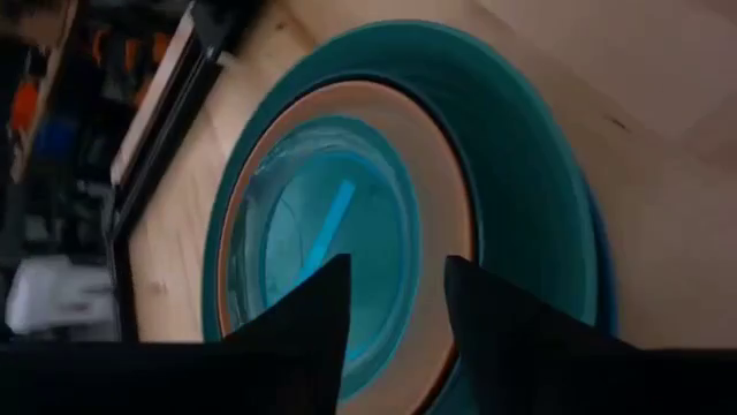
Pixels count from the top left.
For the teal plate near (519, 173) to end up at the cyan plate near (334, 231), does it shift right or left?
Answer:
Left
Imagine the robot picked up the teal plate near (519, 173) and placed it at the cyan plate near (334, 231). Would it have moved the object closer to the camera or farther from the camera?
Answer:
Farther
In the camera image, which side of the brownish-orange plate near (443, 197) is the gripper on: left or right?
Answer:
Left
